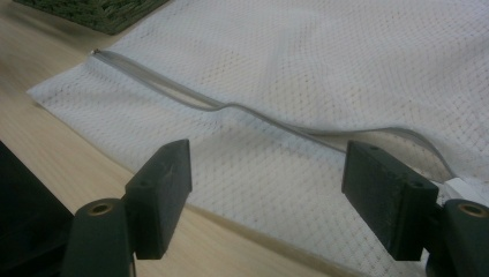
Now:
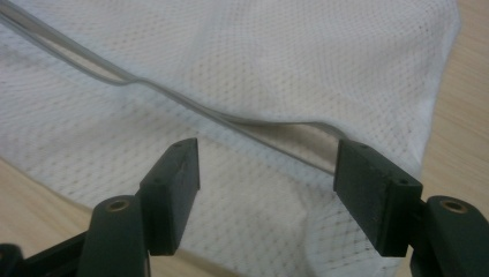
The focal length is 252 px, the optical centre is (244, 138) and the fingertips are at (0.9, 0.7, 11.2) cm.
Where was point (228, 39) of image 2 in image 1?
[296, 63]
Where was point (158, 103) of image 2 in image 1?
[247, 122]
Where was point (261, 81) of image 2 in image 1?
[332, 96]
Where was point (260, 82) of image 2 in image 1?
[331, 97]
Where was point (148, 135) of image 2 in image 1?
[240, 149]
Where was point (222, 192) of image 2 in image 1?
[308, 195]
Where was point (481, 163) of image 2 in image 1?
out of view
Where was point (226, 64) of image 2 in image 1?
[298, 84]
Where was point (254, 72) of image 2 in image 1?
[324, 89]
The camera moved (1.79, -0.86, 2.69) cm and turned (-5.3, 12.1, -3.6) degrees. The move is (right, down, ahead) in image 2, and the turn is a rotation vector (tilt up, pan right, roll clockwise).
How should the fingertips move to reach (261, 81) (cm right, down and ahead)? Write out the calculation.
Same point in image 1: (332, 96)
Lens distortion: small
Without the rotation = (332, 96) rotated by (5.3, -12.1, 3.6) degrees = (280, 78)
Disparity in x = 280 - 261 = 19 px
Pixels from centre = 280 - 244 = 36 px
Depth = (focal length * move right - pixels from centre * move ahead) / disparity = (252 * 1.79 - 36 * 2.69) / 19 = (451.08 - 96.84) / 19 = 354.24 / 19 = 18.6 cm
Right of the camera = (x - centre x) * depth / focal length = (261 - 244) * 18.6 / 252 = 1.3 cm
Down from the camera = (y - centre y) * depth / focal length = (81 - 138) * 18.6 / 252 = -4.2 cm
Offset = (right, down, depth) - fingertips = (1.3, -4.2, 18.6) - (0.9, 0.7, 11.2) = (0.4, -4.9, 7.4) cm
Between the fingers? no
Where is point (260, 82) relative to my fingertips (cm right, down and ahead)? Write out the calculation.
Same point in image 1: (331, 97)
Lens distortion: small
Without the rotation = (331, 97) rotated by (5.3, -12.1, 3.6) degrees = (279, 79)
Disparity in x = 279 - 260 = 19 px
Pixels from centre = 279 - 244 = 35 px
Depth = (focal length * move right - pixels from centre * move ahead) / disparity = (252 * 1.79 - 35 * 2.69) / 19 = (451.08 - 94.15) / 19 = 356.93 / 19 = 18.8 cm
Right of the camera = (x - centre x) * depth / focal length = (260 - 244) * 18.8 / 252 = 1.2 cm
Down from the camera = (y - centre y) * depth / focal length = (82 - 138) * 18.8 / 252 = -4.2 cm
Offset = (right, down, depth) - fingertips = (1.2, -4.2, 18.8) - (0.9, 0.7, 11.2) = (0.3, -4.9, 7.6) cm
Between the fingers? no
